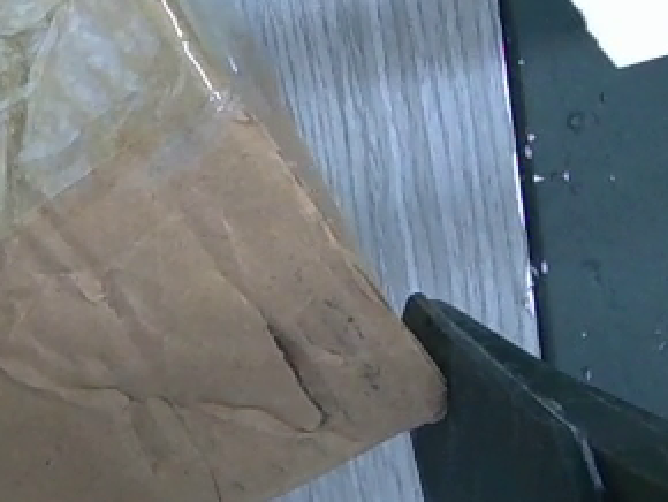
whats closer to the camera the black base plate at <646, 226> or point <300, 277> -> point <300, 277>
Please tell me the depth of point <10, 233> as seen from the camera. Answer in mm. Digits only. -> 115
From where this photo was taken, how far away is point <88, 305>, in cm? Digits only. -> 11.8
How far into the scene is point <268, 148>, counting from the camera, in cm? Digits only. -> 11.4
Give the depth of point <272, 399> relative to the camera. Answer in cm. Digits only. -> 12.3
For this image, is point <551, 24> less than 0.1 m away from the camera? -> No
